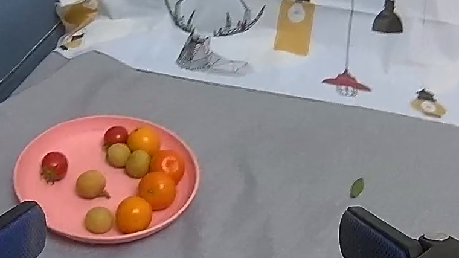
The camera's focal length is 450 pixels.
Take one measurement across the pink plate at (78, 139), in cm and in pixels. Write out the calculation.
True size ~ 19.9 cm
Edges: (13, 179), (199, 179)
Size in pixels = 199 - 13 = 186 px
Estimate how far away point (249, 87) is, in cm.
68.5
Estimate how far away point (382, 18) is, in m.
0.749
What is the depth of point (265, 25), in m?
0.784
